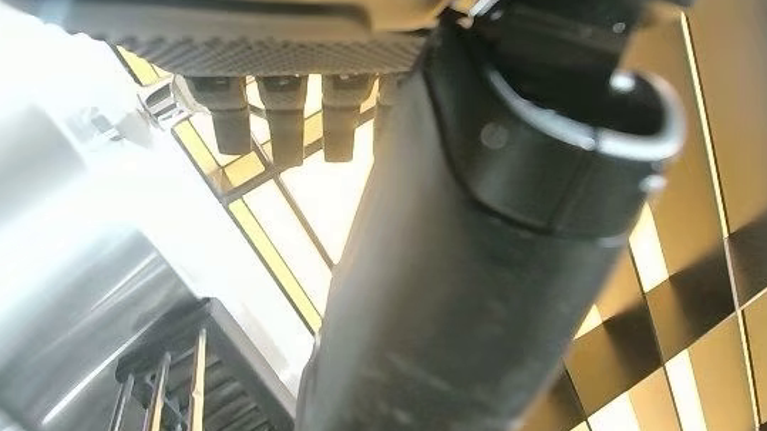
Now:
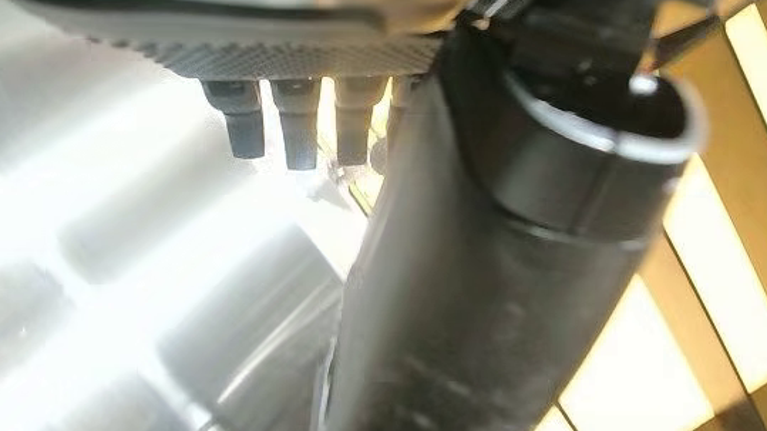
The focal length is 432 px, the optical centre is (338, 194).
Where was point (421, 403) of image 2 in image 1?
on the gripper
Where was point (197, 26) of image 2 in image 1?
on the gripper
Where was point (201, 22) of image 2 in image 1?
on the gripper
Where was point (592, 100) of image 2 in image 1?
on the gripper
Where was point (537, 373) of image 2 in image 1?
on the gripper
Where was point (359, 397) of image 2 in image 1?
on the gripper
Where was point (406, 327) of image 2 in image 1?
on the gripper
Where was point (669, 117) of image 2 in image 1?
on the gripper
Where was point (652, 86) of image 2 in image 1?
on the gripper
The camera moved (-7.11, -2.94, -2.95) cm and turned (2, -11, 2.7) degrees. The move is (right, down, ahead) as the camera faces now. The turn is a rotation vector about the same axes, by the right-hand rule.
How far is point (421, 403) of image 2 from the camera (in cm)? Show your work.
In image 1: it moves with the camera, so can't triangulate
Depth: about 6.9 cm
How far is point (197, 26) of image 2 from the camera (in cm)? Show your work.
In image 1: it moves with the camera, so can't triangulate
Depth: about 6.5 cm
